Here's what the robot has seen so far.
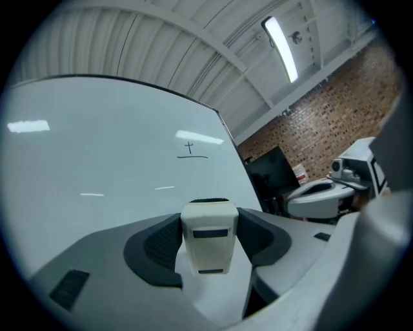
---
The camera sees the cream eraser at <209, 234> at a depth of 7 cm.
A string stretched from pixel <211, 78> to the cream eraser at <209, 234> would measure 172 cm.
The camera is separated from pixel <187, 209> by 8 cm.
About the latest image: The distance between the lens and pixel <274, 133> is 180 cm.
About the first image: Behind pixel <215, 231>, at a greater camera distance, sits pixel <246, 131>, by 220 cm.
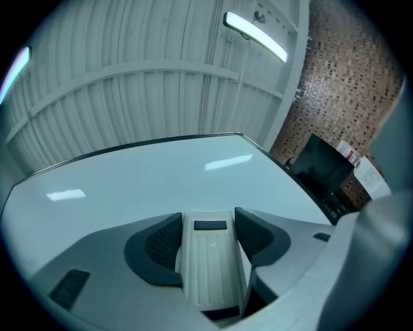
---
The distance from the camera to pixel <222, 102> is 134 cm.
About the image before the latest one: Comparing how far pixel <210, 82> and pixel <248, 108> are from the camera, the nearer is pixel <210, 82>.
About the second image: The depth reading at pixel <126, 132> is 105 cm.
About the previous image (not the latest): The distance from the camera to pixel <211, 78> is 115 cm.
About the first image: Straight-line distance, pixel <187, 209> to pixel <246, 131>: 256 cm.
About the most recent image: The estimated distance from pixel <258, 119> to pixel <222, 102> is 96 cm.
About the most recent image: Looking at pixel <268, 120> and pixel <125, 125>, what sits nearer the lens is pixel <125, 125>.
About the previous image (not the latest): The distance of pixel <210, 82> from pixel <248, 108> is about 105 cm.
